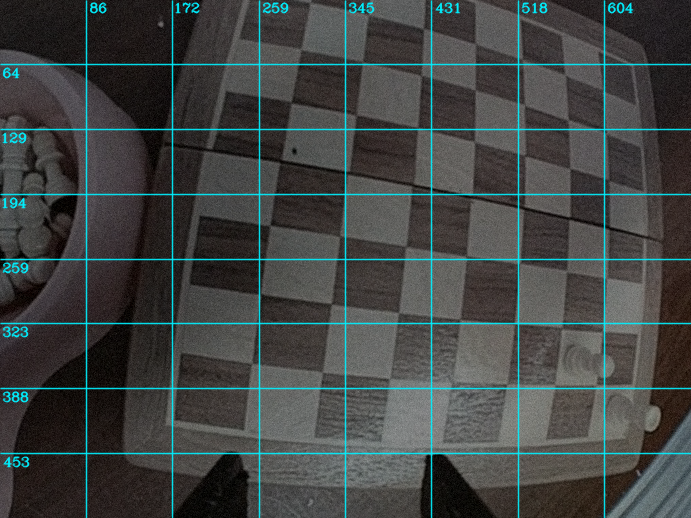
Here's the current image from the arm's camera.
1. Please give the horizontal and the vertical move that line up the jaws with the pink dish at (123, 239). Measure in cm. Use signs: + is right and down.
(-8.9, -1.2)
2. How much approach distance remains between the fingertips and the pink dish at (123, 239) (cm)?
9.9
